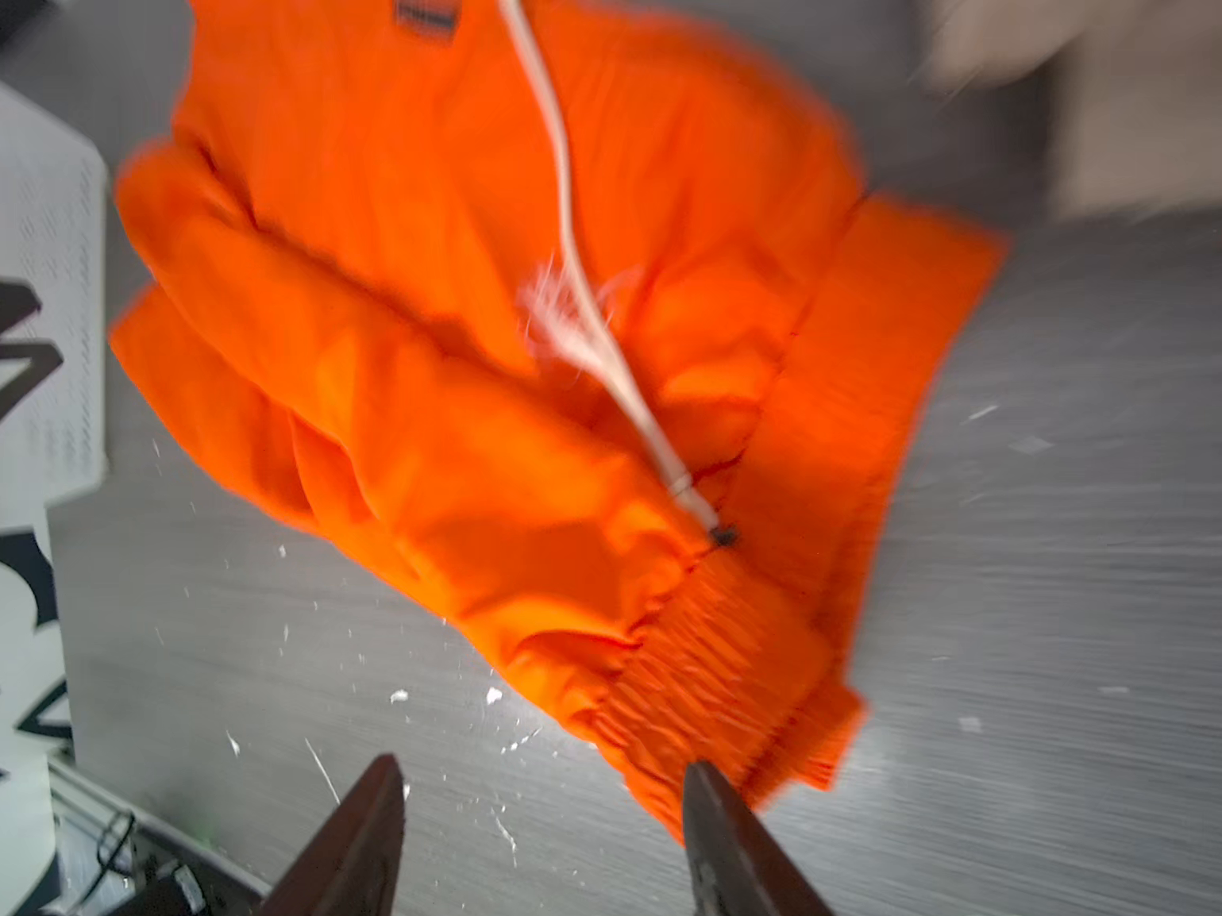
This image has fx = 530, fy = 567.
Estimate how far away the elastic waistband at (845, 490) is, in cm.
16.4
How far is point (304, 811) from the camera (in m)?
0.40
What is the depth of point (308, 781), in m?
0.39
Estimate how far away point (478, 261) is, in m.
0.28
